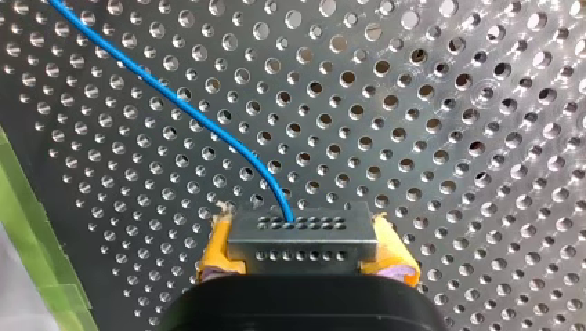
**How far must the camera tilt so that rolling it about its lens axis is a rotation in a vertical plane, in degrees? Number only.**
67

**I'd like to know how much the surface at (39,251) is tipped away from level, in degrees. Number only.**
1

